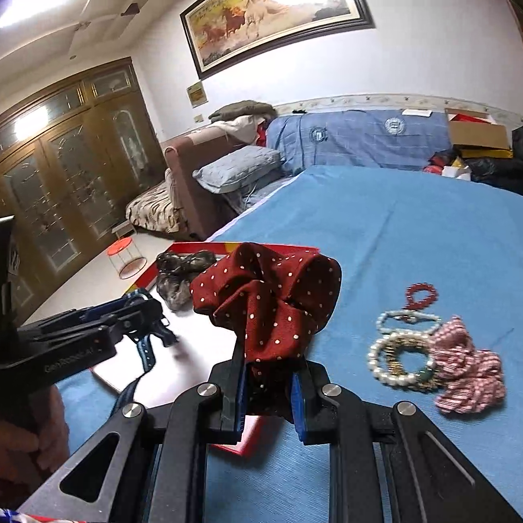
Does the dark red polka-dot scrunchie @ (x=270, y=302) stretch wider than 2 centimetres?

yes

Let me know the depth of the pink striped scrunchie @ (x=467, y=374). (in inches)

5.3 inches

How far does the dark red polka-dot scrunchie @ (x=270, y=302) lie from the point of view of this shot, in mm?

102 millimetres

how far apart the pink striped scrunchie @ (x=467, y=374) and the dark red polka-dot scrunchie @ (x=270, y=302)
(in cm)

17.6 centimetres

